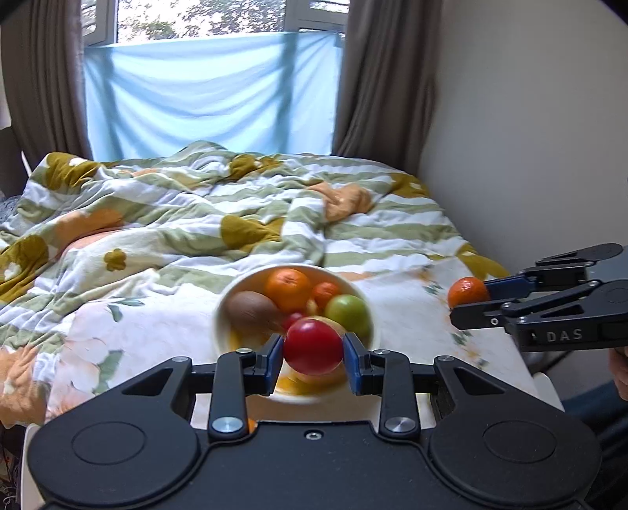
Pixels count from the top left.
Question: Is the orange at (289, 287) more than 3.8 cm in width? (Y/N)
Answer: Y

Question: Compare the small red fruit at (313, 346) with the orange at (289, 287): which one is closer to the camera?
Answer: the small red fruit

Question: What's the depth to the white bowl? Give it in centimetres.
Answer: 38 cm

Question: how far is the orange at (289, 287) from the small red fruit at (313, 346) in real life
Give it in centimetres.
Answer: 22 cm

